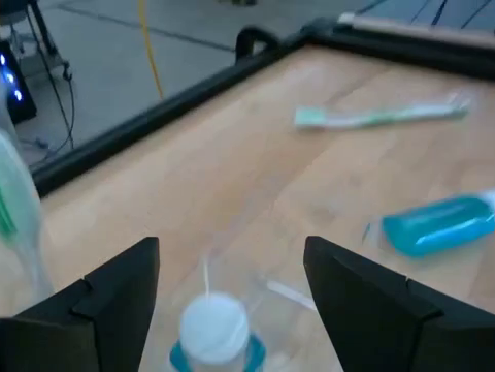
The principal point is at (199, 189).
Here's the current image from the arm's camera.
Input: Suppose the fingertips of the gripper sit at the origin. Along the camera axes, x right, y down, z forward, where is the small blue bottle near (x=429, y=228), in centimetres?
Output: [14.2, 0.7, 11.0]
